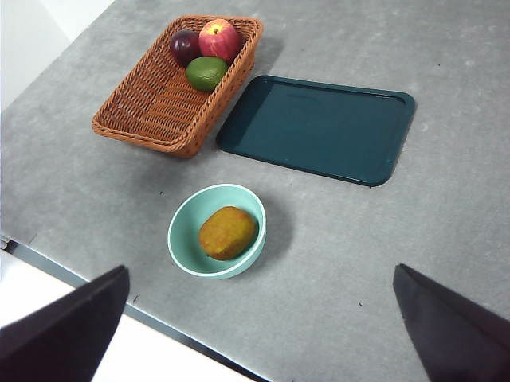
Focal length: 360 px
How many cm is the orange-brown fruit from the camera along each axis? The axes are x right, y up, z backward; give signed x, y, z.
(-4.0, -5.1, -42.2)
